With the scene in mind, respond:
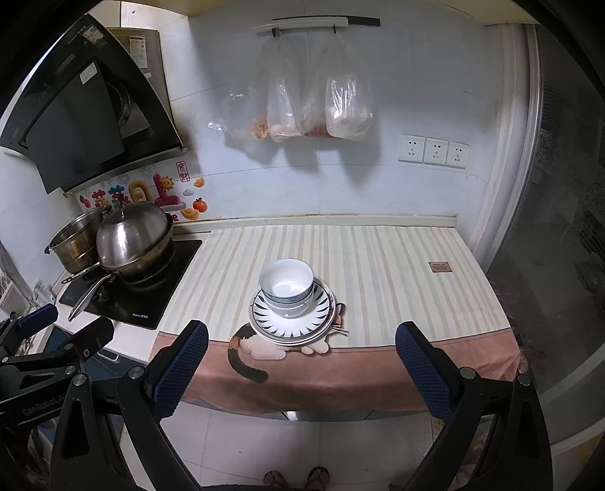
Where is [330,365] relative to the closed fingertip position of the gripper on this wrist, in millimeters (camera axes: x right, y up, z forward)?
(55, -184, 304)

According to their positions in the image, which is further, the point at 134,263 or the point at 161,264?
the point at 161,264

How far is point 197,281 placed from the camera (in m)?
0.641

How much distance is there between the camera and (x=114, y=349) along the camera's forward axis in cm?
44.9

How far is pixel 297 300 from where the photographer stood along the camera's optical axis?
444 mm

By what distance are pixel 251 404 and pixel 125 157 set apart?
2.717ft

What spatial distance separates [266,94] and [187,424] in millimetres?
1431

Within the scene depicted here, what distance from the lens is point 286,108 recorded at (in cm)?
46.6

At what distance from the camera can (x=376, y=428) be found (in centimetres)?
84.3

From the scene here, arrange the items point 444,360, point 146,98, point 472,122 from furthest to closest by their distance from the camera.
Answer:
point 472,122 → point 146,98 → point 444,360

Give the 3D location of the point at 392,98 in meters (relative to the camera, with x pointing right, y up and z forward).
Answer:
(0.247, 0.437, 0.502)

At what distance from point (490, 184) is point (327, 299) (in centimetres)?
63.0

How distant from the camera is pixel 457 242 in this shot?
2.277ft

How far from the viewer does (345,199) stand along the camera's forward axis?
29.15 inches

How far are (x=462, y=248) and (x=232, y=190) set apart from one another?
2.663ft

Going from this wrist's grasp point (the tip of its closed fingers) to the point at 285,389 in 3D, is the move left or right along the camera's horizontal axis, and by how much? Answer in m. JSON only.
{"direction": "left", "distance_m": 0.037}

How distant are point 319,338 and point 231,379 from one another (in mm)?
210

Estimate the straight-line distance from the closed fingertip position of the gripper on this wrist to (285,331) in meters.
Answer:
0.371

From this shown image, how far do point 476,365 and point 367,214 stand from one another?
582mm

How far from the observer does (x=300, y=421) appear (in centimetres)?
91.2

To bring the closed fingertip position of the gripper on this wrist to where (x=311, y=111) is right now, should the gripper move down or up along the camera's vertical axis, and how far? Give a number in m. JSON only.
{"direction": "up", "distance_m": 0.405}

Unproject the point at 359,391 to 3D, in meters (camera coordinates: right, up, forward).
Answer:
(0.114, -0.269, 0.403)

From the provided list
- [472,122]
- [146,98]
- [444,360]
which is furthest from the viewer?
[472,122]

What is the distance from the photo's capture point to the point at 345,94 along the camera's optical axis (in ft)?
1.368

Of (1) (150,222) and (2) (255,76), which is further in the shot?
(1) (150,222)

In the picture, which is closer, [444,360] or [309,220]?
[444,360]

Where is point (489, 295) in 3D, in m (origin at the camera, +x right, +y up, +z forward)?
(0.537, -0.112, 0.508)
